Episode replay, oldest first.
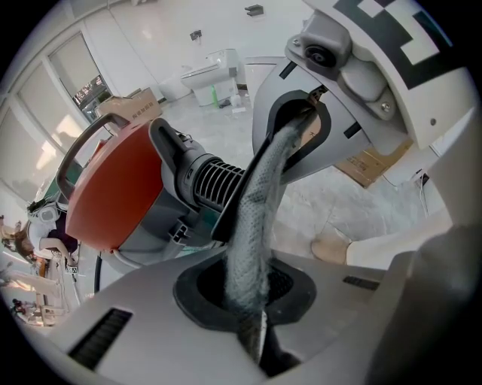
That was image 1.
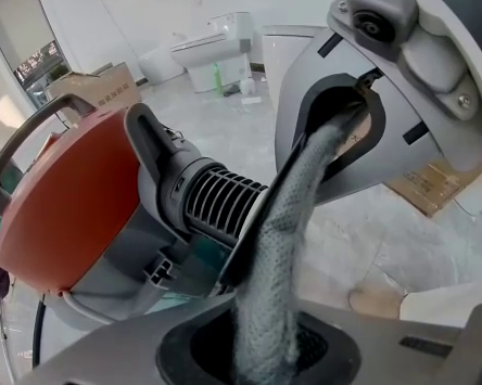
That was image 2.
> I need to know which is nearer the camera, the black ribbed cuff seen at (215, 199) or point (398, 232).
black ribbed cuff seen at (215, 199)
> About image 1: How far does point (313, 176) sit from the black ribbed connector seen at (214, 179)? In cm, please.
59.6
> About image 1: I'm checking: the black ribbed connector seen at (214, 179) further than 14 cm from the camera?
no
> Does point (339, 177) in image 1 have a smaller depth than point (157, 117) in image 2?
yes
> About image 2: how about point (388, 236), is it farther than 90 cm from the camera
no
